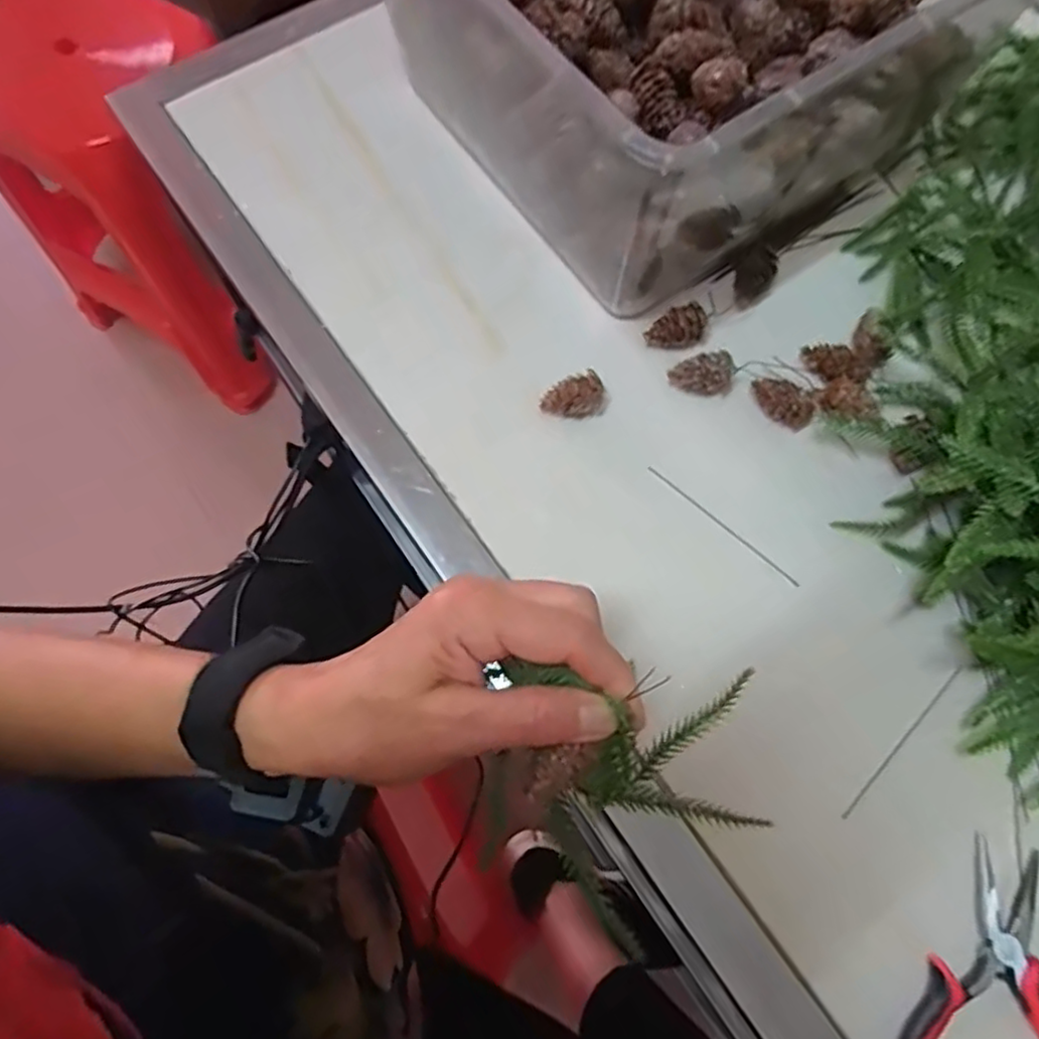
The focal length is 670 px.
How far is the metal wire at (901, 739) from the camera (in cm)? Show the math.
Opposite edges: (960, 666), (841, 819)
Physical span ≈ 9.6 cm
Span in pixels = √((960 − 841)² + (819 − 666)²) = 194 px
Distance = focal length × physical span / span in pixels = 670 × 9.6 / 194 = 33.2 cm
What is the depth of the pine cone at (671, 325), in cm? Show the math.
Opposite edges: (643, 337), (708, 319)
Physical span ≈ 4.0 cm
Span in pixels = √((708 − 643)² + (337 − 319)²) = 67 px
Distance = focal length × physical span / span in pixels = 670 × 4.0 / 67 = 40.0 cm
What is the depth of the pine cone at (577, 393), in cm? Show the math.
Opposite edges: (540, 399), (607, 399)
Physical span ≈ 3.8 cm
Span in pixels = 607 − 540 = 67 px
Distance = focal length × physical span / span in pixels = 670 × 3.8 / 67 = 38.0 cm
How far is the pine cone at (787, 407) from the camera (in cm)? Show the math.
Opposite edges: (750, 384), (814, 416)
Physical span ≈ 4.0 cm
Span in pixels = √((814 − 750)² + (416 − 384)²) = 72 px
Distance = focal length × physical span / span in pixels = 670 × 4.0 / 72 = 37.2 cm
